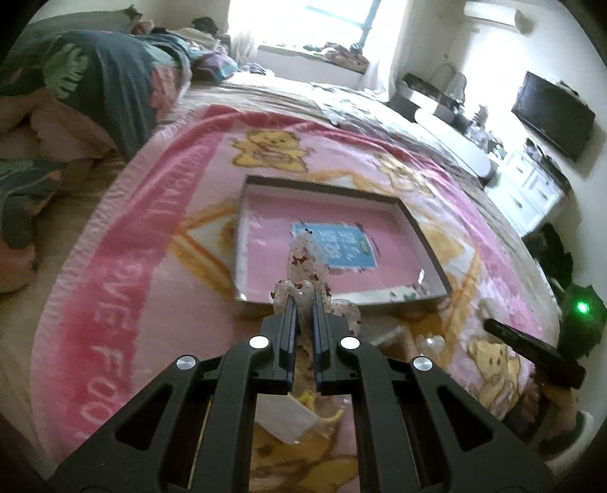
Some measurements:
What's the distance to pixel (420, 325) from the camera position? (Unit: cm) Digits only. 29
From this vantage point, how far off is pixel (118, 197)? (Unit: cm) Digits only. 29
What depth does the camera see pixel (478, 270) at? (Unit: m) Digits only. 0.42
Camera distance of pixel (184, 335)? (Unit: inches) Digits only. 8
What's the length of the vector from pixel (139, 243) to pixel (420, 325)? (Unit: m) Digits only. 0.41
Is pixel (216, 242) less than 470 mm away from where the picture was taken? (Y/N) Y.
